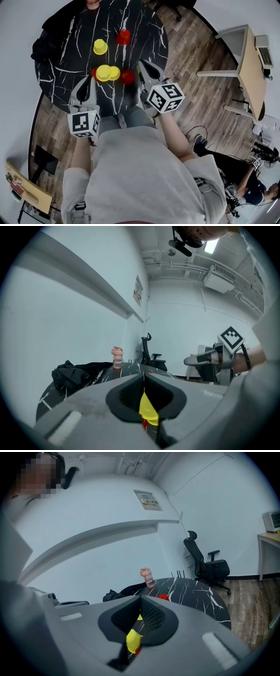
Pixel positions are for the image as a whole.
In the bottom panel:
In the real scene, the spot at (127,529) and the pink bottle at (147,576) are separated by 728 mm, point to point.
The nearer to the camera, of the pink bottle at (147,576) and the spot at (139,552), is the pink bottle at (147,576).
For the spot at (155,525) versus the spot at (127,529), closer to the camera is the spot at (127,529).
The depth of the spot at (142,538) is 960 mm.
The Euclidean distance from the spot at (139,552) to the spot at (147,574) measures 460 mm.
